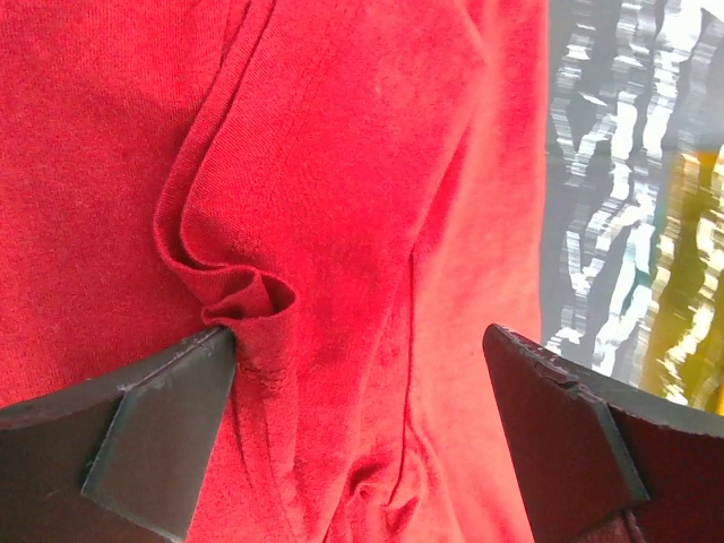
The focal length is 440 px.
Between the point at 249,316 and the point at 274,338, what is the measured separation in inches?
0.42

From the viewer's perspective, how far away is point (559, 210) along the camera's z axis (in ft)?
0.766

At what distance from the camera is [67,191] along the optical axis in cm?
12.1

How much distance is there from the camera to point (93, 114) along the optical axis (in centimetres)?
12.0

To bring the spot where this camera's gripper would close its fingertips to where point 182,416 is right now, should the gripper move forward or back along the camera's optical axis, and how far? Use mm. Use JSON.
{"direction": "back", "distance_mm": 41}

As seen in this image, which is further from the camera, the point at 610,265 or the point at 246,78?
the point at 610,265

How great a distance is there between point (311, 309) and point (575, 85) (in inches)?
6.97

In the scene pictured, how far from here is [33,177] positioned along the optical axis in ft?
0.383

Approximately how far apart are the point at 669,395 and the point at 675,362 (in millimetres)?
28

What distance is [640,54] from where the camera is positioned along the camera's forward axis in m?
0.244

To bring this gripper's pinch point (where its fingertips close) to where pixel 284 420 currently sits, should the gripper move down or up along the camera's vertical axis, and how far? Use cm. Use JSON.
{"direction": "down", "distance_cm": 3.2}

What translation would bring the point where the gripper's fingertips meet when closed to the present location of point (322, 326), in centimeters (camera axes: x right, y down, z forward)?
(-1.3, -0.1, 1.2)

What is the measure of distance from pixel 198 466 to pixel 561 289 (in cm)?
20.8

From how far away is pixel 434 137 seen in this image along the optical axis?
168mm

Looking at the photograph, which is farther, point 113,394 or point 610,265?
point 610,265

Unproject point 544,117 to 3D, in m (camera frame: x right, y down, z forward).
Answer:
(0.084, -0.073, 0.202)

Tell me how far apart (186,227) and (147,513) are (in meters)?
0.077

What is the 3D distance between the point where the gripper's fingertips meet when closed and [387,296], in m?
0.025

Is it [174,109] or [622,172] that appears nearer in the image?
[174,109]

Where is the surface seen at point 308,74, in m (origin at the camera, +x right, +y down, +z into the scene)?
(-0.018, -0.066, 0.143)

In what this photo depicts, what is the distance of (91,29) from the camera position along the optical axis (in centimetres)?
11.6

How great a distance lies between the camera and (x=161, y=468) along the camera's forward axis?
9.8 cm

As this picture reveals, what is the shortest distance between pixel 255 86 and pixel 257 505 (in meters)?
0.145

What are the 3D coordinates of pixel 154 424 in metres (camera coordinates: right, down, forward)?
(-0.045, 0.032, 0.094)

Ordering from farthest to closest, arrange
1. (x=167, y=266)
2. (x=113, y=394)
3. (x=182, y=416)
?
(x=167, y=266) → (x=182, y=416) → (x=113, y=394)

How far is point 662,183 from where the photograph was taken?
283 millimetres

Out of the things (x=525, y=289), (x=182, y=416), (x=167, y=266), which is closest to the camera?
(x=182, y=416)
